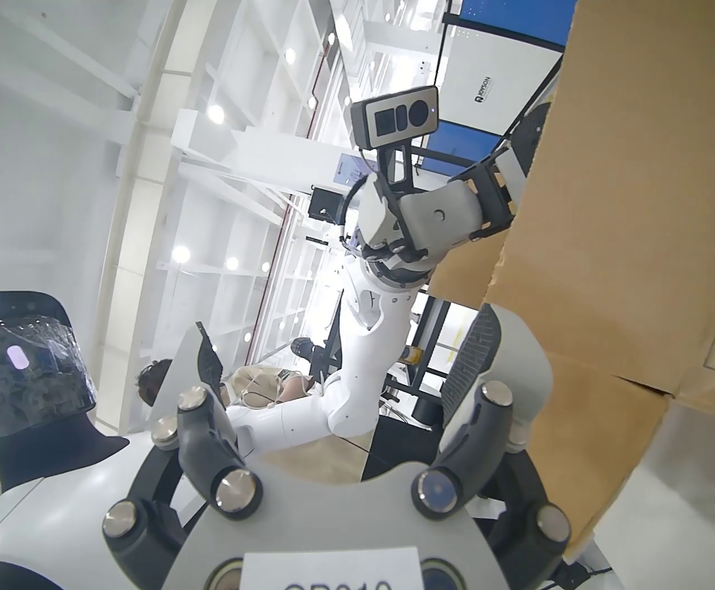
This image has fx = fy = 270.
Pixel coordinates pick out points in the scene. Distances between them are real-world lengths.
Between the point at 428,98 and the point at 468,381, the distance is 22 cm.
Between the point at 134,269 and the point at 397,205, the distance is 404 cm.
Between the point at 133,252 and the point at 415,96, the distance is 402 cm.
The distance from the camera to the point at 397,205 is 18 cm.
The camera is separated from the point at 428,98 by 21 cm.
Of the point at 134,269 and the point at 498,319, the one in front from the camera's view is the point at 498,319.
